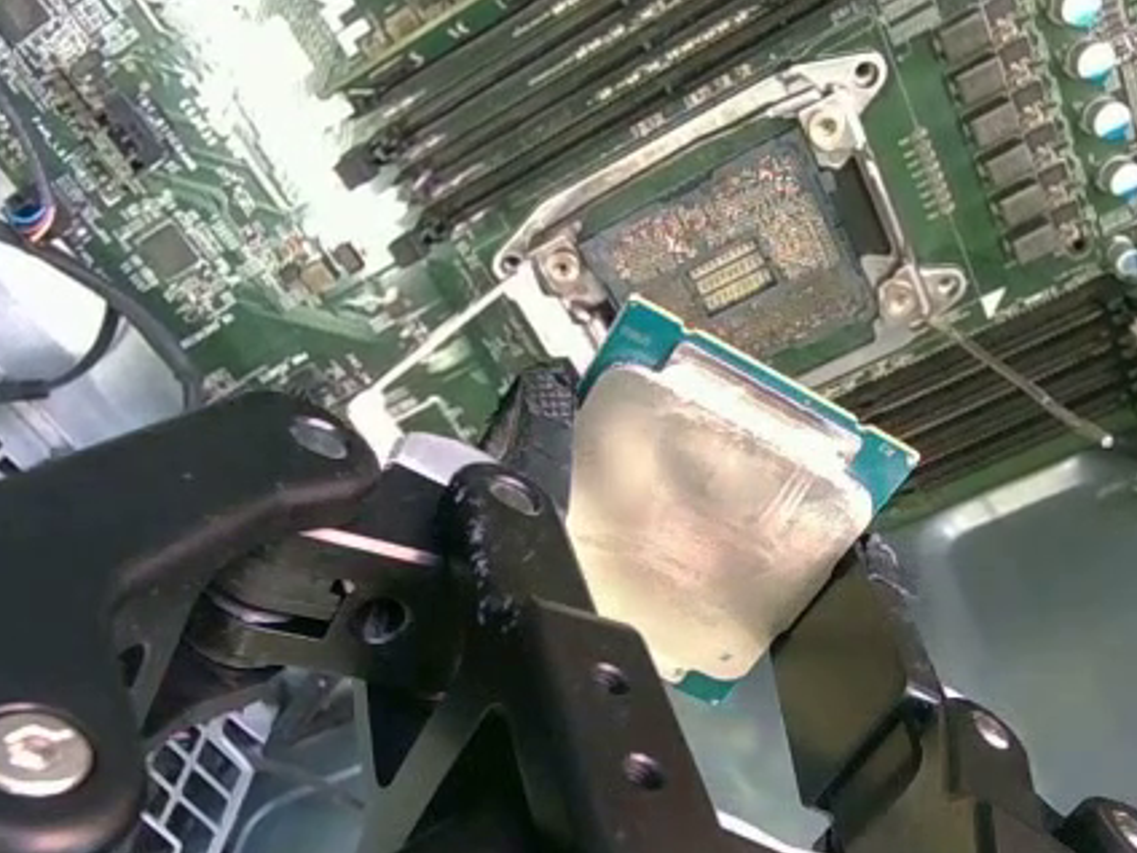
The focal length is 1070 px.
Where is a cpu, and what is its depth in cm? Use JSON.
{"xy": [711, 500], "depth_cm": 14.2}
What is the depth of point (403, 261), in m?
0.266
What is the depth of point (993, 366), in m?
0.277
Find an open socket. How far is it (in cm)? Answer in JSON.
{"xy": [733, 258], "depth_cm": 26.0}
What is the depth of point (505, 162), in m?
0.249
